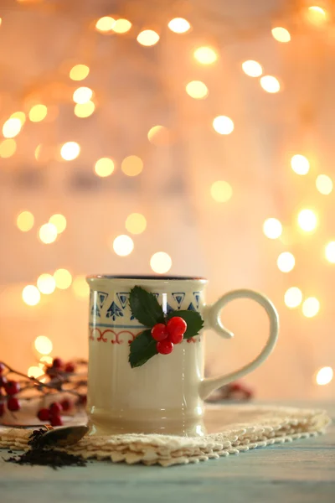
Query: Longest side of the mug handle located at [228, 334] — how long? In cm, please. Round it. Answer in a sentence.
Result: The maximum extent of the mug handle located at [228, 334] is roughly 8cm.
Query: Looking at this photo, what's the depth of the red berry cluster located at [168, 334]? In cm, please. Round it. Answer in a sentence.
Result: From the lens, the red berry cluster located at [168, 334] is about 68cm away.
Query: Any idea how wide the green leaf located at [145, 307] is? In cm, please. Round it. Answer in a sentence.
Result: The green leaf located at [145, 307] is roughly 2cm across.
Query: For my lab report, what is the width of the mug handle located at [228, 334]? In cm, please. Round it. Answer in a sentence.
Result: The mug handle located at [228, 334] is approximately 5cm in width.
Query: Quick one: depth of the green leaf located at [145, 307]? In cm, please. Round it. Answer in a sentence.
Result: Seen from the camera, the green leaf located at [145, 307] lies at a depth of 68cm.
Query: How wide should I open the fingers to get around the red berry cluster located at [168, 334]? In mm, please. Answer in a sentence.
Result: The red berry cluster located at [168, 334] is approximately 27mm in width.
